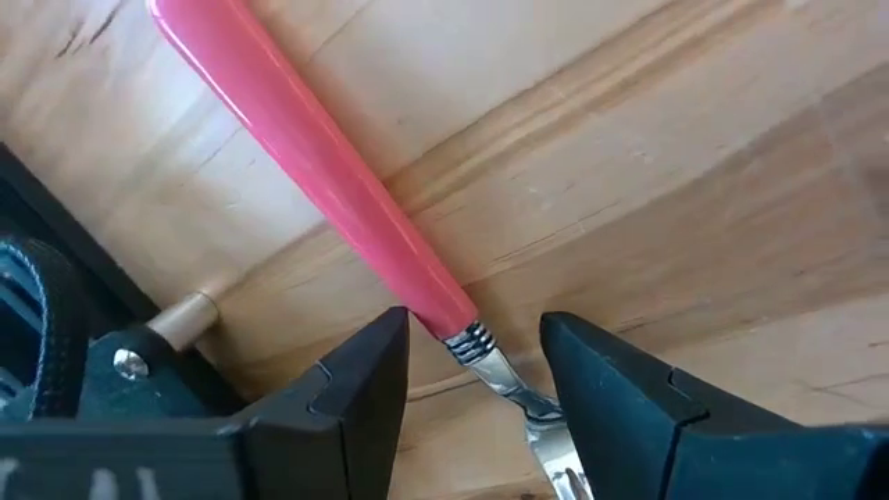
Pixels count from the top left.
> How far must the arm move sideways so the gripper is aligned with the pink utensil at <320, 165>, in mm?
Laterally, the pink utensil at <320, 165> lies away from the gripper tips by 36 mm left.
